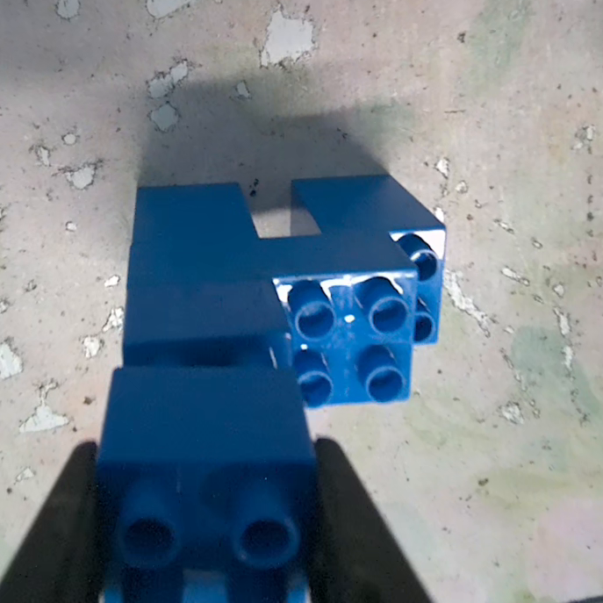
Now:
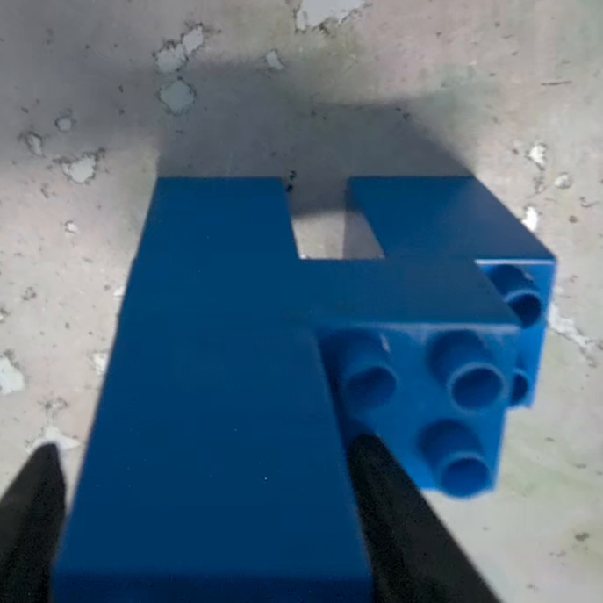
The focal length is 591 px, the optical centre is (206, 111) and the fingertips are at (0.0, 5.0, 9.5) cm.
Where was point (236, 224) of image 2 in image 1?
[211, 214]
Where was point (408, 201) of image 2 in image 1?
[339, 193]
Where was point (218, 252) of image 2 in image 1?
[207, 235]
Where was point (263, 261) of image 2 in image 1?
[232, 238]
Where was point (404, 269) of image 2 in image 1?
[336, 239]
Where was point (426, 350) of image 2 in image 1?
[354, 294]
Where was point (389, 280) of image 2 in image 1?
[324, 246]
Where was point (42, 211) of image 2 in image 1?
[46, 212]
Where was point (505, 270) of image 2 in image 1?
[410, 238]
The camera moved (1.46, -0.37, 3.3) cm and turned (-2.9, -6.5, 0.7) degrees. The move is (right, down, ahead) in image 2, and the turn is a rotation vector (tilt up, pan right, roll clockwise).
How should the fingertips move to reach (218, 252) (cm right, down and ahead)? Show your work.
Same point in image 1: (207, 235)
Lens distortion: small
With the camera's turn undone = (207, 235) rotated by (2.9, 6.5, -0.7) degrees = (275, 204)
Disparity in x = 275 − 218 = 57 px
Pixels from centre = 275 − 206 = 69 px
Depth = (focal length × move right − pixels from centre × move ahead) / disparity = (591 × 1.46 − 69 × 3.3) / 57 = (862.86 − 227.7) / 57 = 635.16 / 57 = 11.1 cm
Right of the camera ≈ 0.2 cm
Down from the camera ≈ 2.5 cm
Offset = (right, down, depth) − fingertips = (0.2, 2.5, 11.1) − (0.0, 5.0, 9.5) = (0.2, -2.5, 1.6) cm
Between the fingers? no
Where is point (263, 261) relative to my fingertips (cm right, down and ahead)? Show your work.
Same point in image 1: (232, 238)
Lens distortion: small
With the camera's turn undone = (232, 238) rotated by (2.9, 6.5, -0.7) degrees = (301, 208)
Disparity in y = 208 − 261 = -53 px
Pixels from centre = 208 − 111 = 97 px
Depth = (focal length × move down − pixels from centre × move ahead) / disparity = (591 × (-0.37) − 97 × 3.3) / (-53) = (-218.67 − 320.1) / (-53) = -538.77 / (-53) = 10.2 cm
Right of the camera ≈ 1.0 cm
Down from the camera ≈ 2.4 cm
Offset = (right, down, depth) − fingertips = (1.0, 2.4, 10.2) − (0.0, 5.0, 9.5) = (1.0, -2.6, 0.7) cm
Between the fingers? no
